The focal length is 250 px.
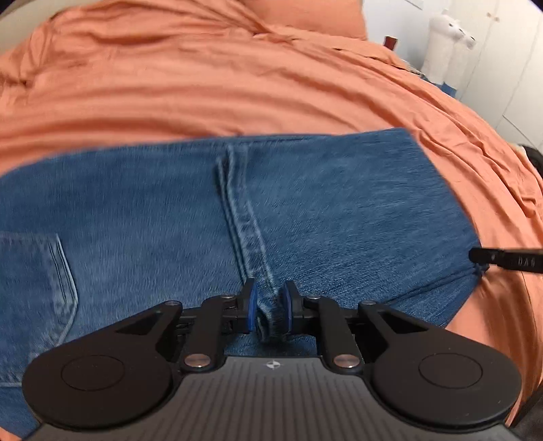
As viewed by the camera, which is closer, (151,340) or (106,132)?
(151,340)

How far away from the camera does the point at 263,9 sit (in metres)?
0.656

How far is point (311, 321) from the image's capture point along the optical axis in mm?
98

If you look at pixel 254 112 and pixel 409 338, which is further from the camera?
pixel 254 112

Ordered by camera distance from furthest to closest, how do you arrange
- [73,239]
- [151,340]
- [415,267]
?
[415,267] → [73,239] → [151,340]

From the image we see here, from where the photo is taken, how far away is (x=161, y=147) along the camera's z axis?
197 millimetres

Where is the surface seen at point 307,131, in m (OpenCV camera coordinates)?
(0.038, -0.103, 0.262)

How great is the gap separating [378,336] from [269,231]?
112mm

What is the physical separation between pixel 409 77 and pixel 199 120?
2.421ft

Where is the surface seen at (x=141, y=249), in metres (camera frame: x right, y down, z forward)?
(-0.085, 0.016, 0.145)

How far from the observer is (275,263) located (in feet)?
0.512

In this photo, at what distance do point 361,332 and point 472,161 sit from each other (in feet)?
1.352

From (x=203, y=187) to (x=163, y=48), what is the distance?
49.6cm

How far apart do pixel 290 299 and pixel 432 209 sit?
0.199m

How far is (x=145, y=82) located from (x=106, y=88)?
0.067 meters

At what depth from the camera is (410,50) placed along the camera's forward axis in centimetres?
133.7

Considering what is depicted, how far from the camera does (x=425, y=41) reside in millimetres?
1306

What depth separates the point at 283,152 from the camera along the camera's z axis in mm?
221

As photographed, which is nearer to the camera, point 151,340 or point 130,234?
point 151,340

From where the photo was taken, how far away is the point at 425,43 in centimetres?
132.4

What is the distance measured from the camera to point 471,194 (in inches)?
10.15

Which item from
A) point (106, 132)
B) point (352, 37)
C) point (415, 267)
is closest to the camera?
point (415, 267)

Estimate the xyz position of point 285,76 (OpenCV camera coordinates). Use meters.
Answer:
(0.020, -0.250, 0.370)
